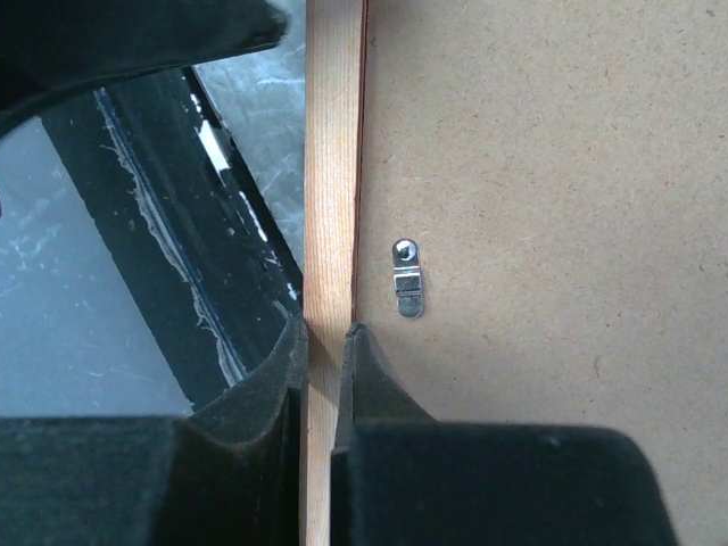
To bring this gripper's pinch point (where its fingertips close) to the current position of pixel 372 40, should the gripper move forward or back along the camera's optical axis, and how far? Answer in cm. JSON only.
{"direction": "back", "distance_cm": 1.9}

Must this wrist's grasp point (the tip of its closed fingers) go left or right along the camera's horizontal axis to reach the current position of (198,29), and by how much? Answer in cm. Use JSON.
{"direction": "left", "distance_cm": 4.5}

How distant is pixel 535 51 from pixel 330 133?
57mm

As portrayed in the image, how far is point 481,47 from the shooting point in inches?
5.05

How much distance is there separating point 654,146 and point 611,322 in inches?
2.13

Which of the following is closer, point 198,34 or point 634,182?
point 634,182

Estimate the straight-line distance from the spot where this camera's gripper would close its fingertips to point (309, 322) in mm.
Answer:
12

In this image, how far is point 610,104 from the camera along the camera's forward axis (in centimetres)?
13.1

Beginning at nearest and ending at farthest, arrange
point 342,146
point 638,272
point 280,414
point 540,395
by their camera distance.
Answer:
1. point 280,414
2. point 342,146
3. point 638,272
4. point 540,395

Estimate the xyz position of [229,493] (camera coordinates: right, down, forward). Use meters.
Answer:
(-0.012, 0.020, 0.044)

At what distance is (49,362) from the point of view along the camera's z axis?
1.260 feet

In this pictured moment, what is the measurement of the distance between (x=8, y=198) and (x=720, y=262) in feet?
1.411

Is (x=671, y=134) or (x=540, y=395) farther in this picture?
(x=540, y=395)

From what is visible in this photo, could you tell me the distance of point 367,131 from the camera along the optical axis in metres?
0.135

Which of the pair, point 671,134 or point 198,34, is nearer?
point 671,134

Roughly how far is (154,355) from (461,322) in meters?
0.250

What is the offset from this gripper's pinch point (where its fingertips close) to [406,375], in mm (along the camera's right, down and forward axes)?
(24, 16, 15)

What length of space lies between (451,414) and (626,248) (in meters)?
0.079

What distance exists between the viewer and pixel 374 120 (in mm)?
134

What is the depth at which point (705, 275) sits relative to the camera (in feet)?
0.485

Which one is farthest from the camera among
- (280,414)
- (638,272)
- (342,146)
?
(638,272)

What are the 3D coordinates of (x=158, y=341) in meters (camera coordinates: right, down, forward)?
(-0.137, 0.046, 0.326)

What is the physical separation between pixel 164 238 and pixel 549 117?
0.244 m

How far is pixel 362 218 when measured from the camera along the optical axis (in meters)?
0.142

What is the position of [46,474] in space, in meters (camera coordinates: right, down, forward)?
(-0.021, 0.013, 0.031)

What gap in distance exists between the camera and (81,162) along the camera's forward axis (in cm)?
31.6

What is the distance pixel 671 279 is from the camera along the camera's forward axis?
148 mm
